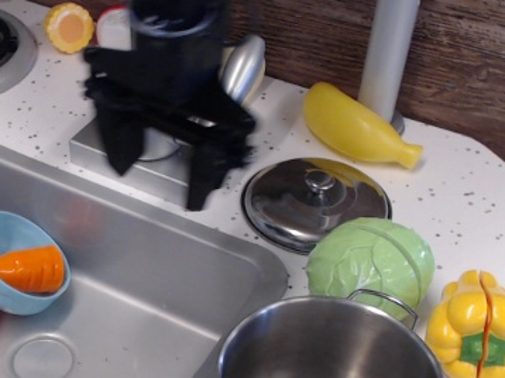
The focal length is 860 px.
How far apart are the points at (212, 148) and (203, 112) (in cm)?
1.8
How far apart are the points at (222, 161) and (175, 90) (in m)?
0.05
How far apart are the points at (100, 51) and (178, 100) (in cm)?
5.8
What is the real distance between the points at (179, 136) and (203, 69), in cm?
3.7
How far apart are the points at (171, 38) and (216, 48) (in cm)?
4.8
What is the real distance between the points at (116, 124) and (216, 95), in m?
0.06
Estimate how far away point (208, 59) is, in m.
0.42
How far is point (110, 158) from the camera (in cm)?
47.3
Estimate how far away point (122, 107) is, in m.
0.45
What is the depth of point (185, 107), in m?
0.42
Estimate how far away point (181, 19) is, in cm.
38.0
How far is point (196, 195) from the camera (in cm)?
45.2
